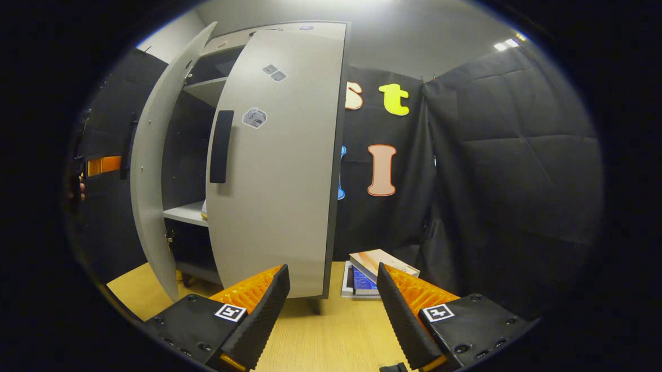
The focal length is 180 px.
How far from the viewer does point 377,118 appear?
95.5 cm

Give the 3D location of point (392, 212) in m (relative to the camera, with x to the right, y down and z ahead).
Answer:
(0.350, 0.173, 0.978)

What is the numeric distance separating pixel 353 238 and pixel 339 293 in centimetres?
43.9

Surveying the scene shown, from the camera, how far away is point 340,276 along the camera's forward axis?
68.5cm

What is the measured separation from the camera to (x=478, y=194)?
1.816 ft

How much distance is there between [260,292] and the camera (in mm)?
93

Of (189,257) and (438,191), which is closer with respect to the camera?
(189,257)

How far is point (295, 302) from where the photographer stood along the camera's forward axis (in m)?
0.477

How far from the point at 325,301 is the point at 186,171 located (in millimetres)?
707

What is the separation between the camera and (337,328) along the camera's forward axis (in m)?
0.359

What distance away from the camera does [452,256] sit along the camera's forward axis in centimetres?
64.4

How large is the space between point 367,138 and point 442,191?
1.709 feet

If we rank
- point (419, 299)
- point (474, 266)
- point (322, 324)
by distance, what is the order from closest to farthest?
point (419, 299)
point (322, 324)
point (474, 266)

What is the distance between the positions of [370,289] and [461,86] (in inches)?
44.80

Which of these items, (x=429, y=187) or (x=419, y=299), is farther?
(x=429, y=187)

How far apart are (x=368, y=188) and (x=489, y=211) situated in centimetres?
63.1

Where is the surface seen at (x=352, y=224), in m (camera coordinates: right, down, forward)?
(0.117, 0.242, 0.967)

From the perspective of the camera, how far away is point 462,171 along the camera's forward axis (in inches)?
25.67

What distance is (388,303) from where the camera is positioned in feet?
0.319

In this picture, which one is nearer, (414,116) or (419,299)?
(419,299)

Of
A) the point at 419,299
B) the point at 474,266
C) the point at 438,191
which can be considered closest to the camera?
the point at 419,299

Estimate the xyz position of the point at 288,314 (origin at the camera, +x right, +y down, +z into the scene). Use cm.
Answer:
(-13.6, 44.6, 40.8)

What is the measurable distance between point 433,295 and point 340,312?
0.529 metres
